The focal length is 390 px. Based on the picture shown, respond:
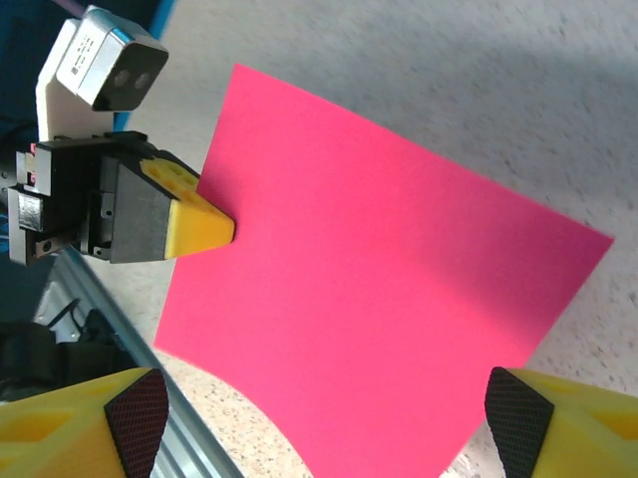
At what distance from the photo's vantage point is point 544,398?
0.07 m

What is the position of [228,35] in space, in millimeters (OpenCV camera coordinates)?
(-122, -278, 517)

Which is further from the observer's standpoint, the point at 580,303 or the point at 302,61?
the point at 302,61

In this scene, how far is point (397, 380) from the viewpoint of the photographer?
0.21 meters

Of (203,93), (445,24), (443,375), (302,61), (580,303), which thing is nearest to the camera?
(443,375)

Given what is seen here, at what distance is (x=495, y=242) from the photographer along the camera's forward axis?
177 mm

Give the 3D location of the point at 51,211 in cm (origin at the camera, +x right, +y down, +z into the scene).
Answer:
(-13.5, -1.6, 19.4)

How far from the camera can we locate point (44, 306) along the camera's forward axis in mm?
724

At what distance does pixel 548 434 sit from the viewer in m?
0.07

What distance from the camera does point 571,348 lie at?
22.9cm

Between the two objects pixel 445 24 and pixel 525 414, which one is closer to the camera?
pixel 525 414

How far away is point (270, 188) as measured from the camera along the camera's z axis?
0.715 feet

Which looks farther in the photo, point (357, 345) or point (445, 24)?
point (445, 24)

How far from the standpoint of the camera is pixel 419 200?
0.19 meters

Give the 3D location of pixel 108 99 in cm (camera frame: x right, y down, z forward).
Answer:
(-11.1, -7.5, 20.1)

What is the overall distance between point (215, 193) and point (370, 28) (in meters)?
0.25

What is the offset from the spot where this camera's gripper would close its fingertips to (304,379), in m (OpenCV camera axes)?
(-0.011, 0.048, 0.141)

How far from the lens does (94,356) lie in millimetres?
492

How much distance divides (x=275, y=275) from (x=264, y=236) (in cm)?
2.3

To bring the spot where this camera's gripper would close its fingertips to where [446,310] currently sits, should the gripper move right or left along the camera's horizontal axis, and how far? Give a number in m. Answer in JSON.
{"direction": "right", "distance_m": 0.060}

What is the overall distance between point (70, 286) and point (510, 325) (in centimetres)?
71.3

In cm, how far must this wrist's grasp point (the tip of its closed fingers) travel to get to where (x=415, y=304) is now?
11.4

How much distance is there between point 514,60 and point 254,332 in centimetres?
26.5

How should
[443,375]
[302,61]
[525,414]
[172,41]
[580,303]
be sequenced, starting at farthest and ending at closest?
[172,41], [302,61], [580,303], [443,375], [525,414]

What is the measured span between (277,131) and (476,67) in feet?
0.61

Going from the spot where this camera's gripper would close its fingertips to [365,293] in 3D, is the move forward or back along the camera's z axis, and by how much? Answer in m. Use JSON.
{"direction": "forward", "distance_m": 0.115}

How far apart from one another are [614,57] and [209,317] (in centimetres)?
30.5
